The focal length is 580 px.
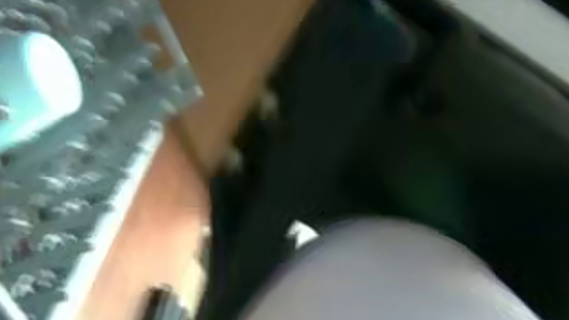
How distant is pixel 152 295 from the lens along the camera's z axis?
637 mm

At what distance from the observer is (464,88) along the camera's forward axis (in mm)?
135

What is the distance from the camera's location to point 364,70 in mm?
133

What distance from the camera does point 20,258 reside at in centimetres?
42.2

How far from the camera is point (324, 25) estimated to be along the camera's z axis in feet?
0.422

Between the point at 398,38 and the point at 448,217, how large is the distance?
43mm

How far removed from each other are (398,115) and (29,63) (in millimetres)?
306

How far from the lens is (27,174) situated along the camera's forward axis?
46.2 centimetres

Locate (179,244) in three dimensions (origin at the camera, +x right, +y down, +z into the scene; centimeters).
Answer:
(-13.9, 11.2, 75.7)

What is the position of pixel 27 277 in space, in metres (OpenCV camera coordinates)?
(-0.188, 0.086, 0.405)

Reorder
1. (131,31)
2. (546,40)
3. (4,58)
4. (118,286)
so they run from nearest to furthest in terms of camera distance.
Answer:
(546,40) → (4,58) → (118,286) → (131,31)

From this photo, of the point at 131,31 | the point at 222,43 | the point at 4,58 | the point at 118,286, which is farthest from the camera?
the point at 222,43

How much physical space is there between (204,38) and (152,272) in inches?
13.96

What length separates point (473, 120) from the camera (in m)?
0.135

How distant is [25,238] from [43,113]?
0.395 feet

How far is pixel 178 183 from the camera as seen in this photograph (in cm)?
82.5

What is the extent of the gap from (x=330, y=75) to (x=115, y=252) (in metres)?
0.512

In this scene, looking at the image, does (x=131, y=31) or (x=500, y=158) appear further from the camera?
(x=131, y=31)

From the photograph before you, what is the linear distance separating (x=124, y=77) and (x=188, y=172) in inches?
11.59

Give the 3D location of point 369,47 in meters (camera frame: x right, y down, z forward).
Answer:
(0.018, -0.024, 0.132)

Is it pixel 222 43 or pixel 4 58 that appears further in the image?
pixel 222 43

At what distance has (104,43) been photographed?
2.275 ft

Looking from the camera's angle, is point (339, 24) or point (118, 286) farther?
point (118, 286)
